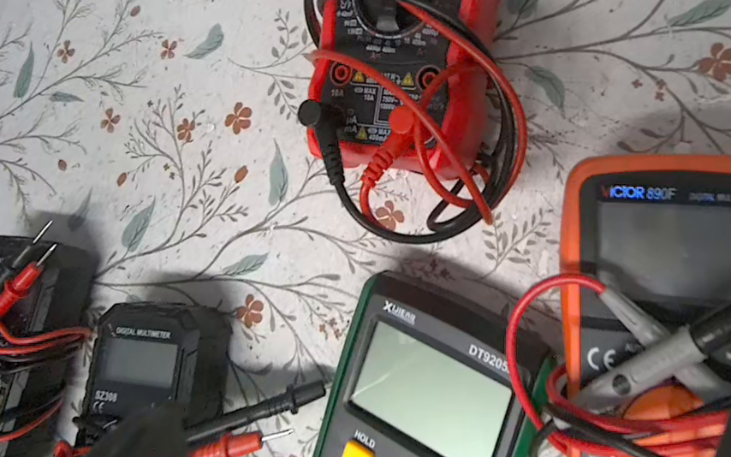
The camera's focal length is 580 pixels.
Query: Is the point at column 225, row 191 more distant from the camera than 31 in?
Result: nope
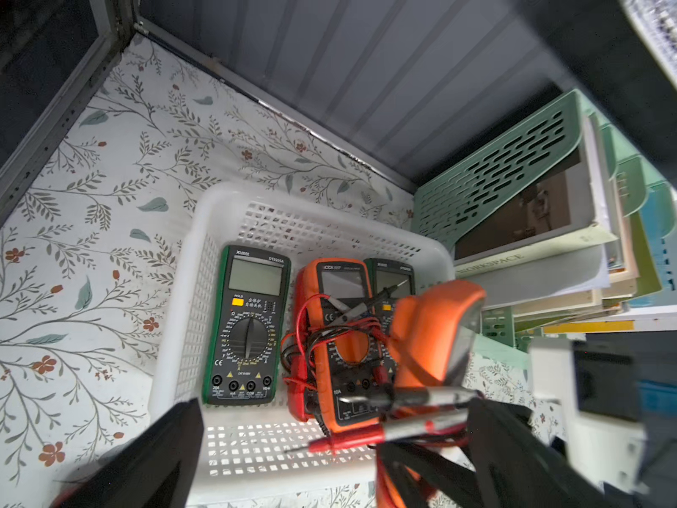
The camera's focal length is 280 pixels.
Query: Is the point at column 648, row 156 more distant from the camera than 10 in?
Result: yep
